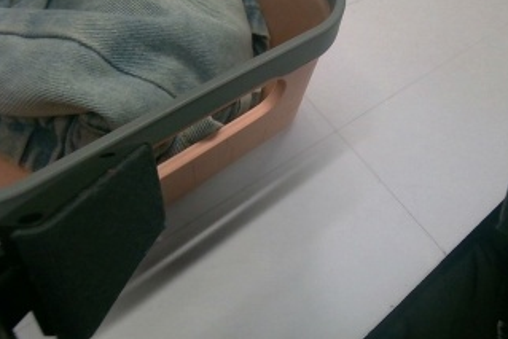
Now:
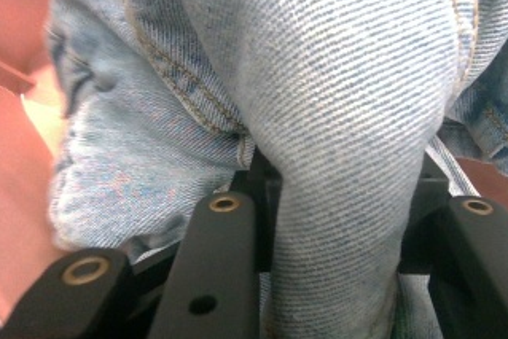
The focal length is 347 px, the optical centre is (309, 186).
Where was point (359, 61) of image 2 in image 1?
out of view
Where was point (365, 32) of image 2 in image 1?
out of view
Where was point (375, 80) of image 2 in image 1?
out of view
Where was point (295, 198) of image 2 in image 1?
out of view
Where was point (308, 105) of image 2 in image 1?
out of view
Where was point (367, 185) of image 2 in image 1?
out of view
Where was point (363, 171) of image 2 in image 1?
out of view
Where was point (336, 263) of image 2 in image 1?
out of view
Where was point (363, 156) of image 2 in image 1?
out of view
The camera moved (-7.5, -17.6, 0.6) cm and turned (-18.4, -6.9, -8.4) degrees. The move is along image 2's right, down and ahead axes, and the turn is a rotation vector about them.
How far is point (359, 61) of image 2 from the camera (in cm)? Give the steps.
Match in image 1: out of view, so can't triangulate
Estimated depth ≈ 6.2 cm
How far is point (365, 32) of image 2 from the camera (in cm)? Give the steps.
Match in image 1: out of view, so can't triangulate
Estimated depth ≈ 6.1 cm
